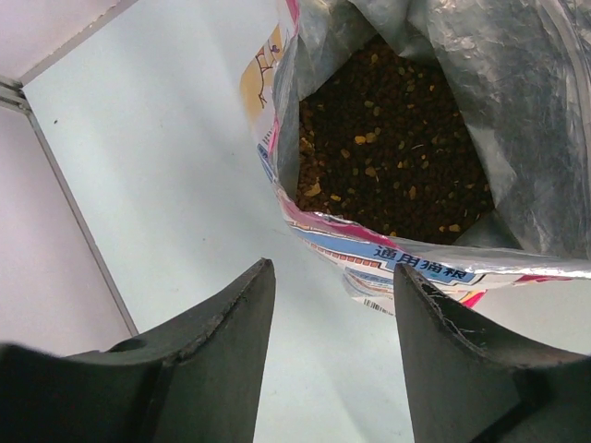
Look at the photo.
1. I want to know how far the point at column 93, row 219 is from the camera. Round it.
roughly 58 centimetres
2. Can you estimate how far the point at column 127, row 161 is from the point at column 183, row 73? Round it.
roughly 14 centimetres
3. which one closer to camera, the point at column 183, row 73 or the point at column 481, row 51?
the point at column 481, row 51
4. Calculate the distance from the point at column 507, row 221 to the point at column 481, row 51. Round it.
roughly 11 centimetres
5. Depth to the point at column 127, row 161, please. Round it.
roughly 57 centimetres
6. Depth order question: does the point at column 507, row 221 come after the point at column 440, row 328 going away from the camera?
yes
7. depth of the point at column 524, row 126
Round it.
roughly 22 centimetres
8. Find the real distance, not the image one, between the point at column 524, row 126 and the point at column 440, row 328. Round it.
roughly 19 centimetres
